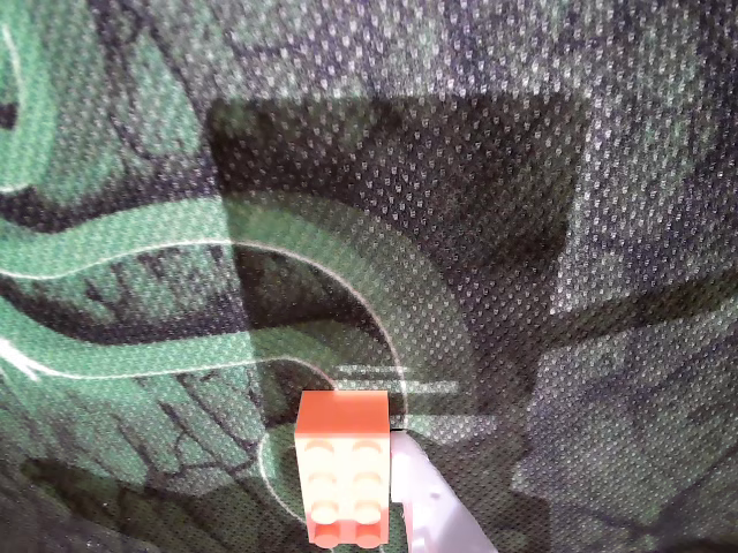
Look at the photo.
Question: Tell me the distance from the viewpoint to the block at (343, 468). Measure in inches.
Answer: Roughly 3.3 in.

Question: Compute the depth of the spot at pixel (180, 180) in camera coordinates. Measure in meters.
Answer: Roughly 0.068 m from the viewpoint.

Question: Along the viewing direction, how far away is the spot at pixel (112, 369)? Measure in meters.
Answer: It's roughly 0.091 m from the lens.

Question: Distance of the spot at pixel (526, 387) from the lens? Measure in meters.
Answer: Around 0.083 m.

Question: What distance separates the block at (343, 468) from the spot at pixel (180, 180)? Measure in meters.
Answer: The distance is about 0.065 m.

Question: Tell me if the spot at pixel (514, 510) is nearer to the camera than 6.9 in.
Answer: Yes

